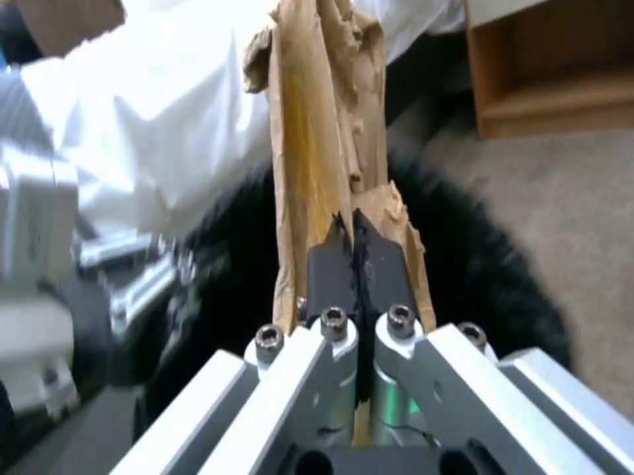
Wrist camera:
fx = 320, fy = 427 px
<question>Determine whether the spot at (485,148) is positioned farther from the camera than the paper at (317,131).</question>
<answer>yes</answer>
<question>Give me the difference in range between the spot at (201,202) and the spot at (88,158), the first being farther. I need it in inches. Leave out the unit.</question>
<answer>5.0</answer>
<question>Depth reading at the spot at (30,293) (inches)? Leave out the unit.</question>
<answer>5.7</answer>
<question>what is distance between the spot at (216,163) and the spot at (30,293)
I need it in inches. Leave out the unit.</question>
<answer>15.6</answer>
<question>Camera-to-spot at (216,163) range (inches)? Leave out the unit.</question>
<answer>20.6</answer>
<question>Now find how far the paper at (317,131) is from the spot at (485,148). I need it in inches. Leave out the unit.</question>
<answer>40.1</answer>
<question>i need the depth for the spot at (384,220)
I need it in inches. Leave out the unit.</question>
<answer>5.7</answer>
